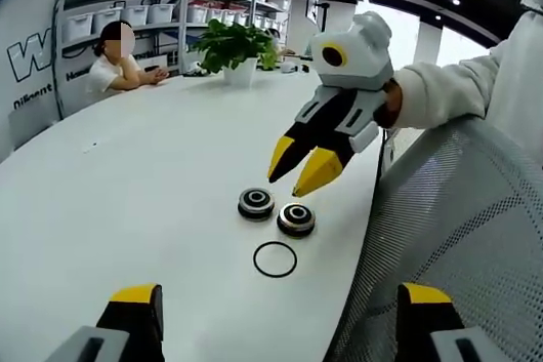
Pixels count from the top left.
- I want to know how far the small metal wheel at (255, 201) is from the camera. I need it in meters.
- 0.251 meters.
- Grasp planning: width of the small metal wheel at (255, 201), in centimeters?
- Just about 4.0 centimeters.
